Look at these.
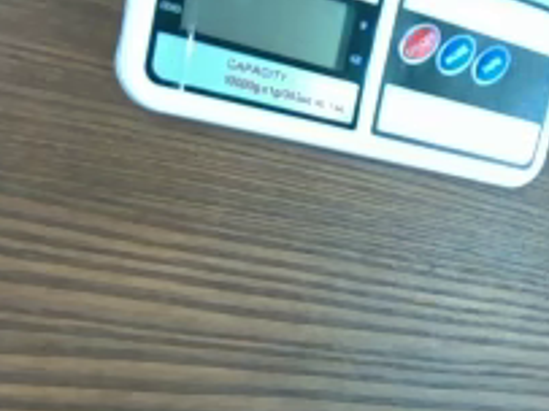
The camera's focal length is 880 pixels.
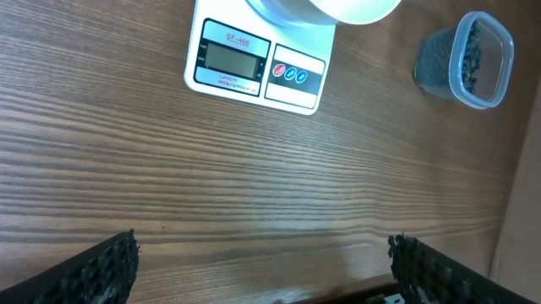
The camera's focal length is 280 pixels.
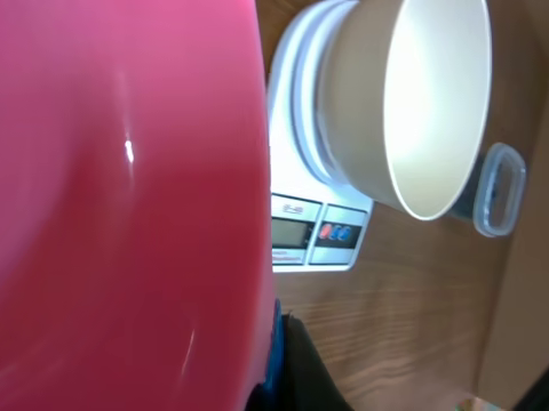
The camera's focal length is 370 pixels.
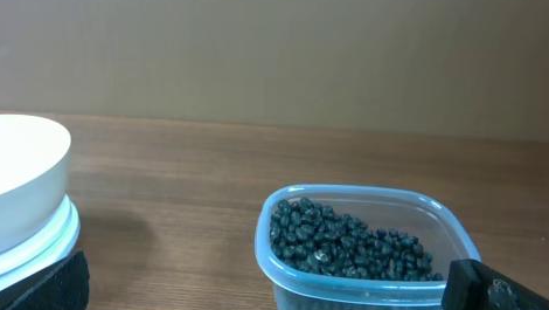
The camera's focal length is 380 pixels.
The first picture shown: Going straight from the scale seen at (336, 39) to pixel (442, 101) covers forty-three millimetres.
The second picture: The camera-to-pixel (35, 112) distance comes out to two hundred one millimetres.
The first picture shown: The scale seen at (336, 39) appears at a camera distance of two hundred seventy-one millimetres.
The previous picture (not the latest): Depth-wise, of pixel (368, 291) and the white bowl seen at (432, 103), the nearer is the white bowl seen at (432, 103).
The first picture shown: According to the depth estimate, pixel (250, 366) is two hundred eighty-eight millimetres from the camera.
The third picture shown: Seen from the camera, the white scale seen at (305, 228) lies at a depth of two hundred ninety-eight millimetres.
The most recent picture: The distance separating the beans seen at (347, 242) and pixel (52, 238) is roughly two hundred forty-seven millimetres.
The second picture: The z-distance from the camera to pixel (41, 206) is two hundred twelve millimetres.
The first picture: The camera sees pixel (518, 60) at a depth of two hundred ninety-six millimetres.
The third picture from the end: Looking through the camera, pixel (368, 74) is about three hundred seventy-four millimetres away.
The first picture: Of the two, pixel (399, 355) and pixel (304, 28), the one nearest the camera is pixel (304, 28).
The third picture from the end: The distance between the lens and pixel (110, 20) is two hundred sixteen millimetres.
